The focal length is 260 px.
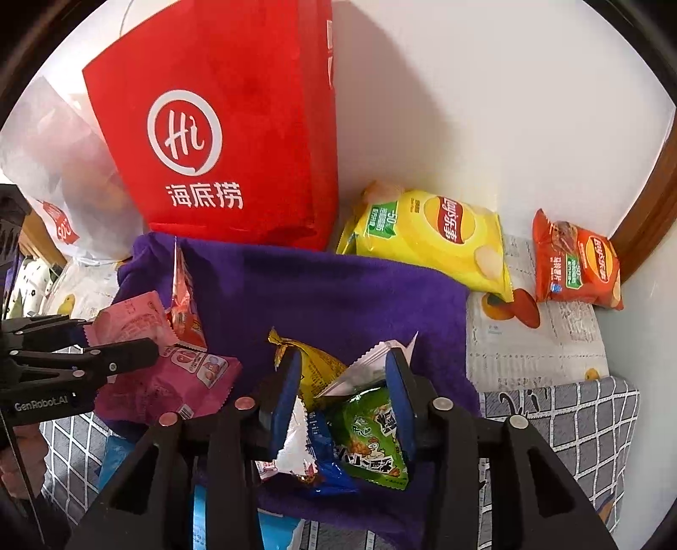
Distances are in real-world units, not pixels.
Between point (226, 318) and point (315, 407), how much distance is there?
0.131m

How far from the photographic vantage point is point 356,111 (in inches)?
8.84

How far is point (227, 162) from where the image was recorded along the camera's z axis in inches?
6.97

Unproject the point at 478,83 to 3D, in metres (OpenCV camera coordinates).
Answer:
(0.131, -0.200, 0.170)

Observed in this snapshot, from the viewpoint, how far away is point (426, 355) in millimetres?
189

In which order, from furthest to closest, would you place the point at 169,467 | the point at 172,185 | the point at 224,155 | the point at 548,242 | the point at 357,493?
the point at 548,242 > the point at 172,185 > the point at 224,155 > the point at 357,493 > the point at 169,467

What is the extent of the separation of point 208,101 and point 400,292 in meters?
0.221

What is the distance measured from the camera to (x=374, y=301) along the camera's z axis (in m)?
0.231

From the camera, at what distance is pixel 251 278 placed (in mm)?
250

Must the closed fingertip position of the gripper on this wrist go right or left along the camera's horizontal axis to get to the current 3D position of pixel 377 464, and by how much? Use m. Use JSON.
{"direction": "right", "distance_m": 0.020}

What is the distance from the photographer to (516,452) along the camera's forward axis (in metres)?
0.052

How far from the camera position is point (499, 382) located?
0.641ft

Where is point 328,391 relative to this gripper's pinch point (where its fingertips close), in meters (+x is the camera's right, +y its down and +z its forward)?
(-0.010, 0.023, 0.015)

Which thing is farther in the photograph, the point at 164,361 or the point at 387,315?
the point at 387,315

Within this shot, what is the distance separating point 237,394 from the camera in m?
0.188

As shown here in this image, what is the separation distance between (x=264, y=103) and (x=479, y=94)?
0.206m

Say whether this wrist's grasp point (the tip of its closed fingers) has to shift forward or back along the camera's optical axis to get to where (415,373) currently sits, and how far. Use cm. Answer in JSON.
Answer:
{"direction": "forward", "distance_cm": 5.6}

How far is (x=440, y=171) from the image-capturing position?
267 mm

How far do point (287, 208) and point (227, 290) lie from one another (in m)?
0.107

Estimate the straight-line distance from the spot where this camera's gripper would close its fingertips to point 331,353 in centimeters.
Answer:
8.8

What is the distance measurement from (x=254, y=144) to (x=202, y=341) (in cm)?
17.2

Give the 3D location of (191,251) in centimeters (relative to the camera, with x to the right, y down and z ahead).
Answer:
(-16.8, -4.0, 25.1)

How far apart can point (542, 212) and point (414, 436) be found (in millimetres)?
352

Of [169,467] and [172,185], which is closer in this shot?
[169,467]

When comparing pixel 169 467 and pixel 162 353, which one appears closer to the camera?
pixel 169 467

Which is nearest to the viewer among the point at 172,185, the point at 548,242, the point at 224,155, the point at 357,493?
the point at 357,493

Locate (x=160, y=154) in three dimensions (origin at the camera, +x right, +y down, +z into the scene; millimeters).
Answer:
(-168, -122, 171)
